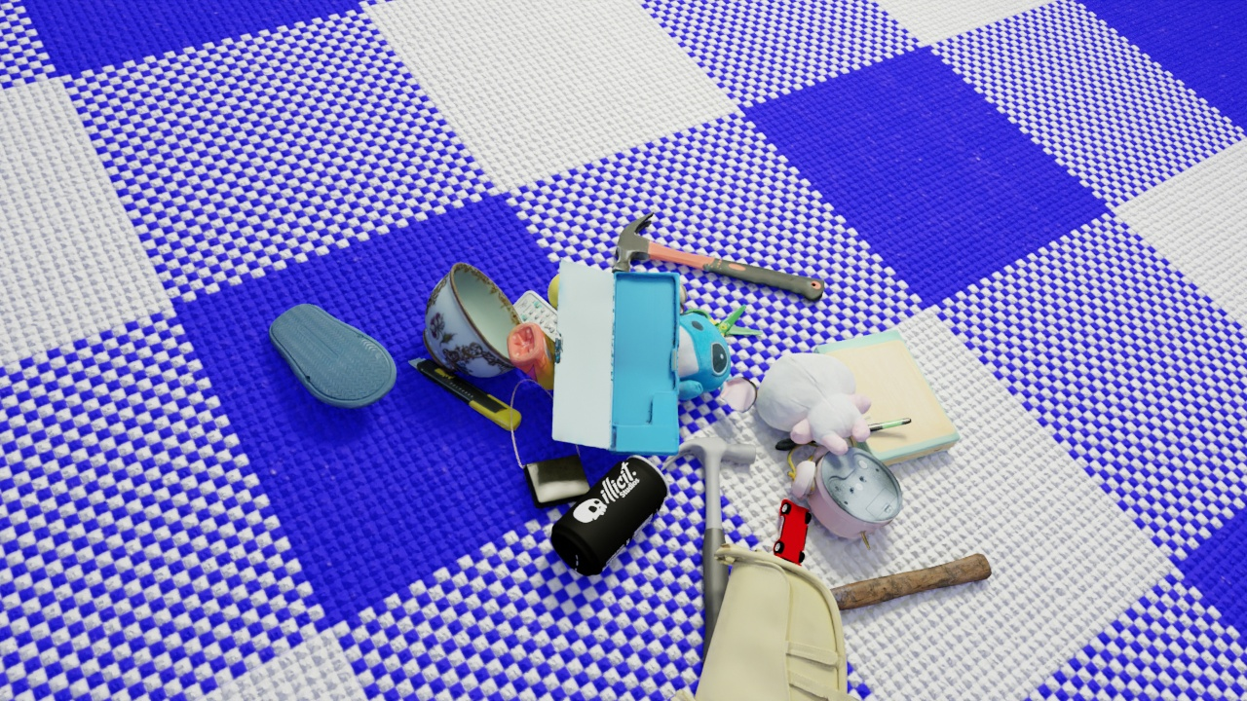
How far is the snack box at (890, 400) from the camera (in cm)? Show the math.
Opposite edges: (856, 337), (920, 457)
Actual size across the view ≈ 19.6 cm
Size in the image = √((920 − 856)² + (457 − 337)²) = 136 px
Focal length ≈ 890 px
Distance from the camera = focal length × actual size / size in the image = 890 × 19.6 / 136 = 128.3 cm
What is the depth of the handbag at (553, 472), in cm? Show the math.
Opposite edges: (518, 381), (570, 502)
Actual size across the view ≈ 17.0 cm
Size in the image = √((570 − 518)² + (502 − 381)²) = 132 px
Distance from the camera = focal length × actual size / size in the image = 890 × 17.0 / 132 = 114.6 cm
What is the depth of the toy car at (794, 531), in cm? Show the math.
Opposite edges: (796, 503), (786, 560)
Actual size across the view ≈ 7.4 cm
Size in the image = √((796 − 786)² + (560 − 503)²) = 58 px
Distance from the camera = focal length × actual size / size in the image = 890 × 7.4 / 58 = 113.6 cm
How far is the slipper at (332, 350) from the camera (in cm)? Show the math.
Opposite edges: (271, 322), (388, 392)
Actual size across the view ≈ 17.6 cm
Size in the image = √((388 − 271)² + (392 − 322)²) = 136 px
Distance from the camera = focal length × actual size / size in the image = 890 × 17.6 / 136 = 115.2 cm
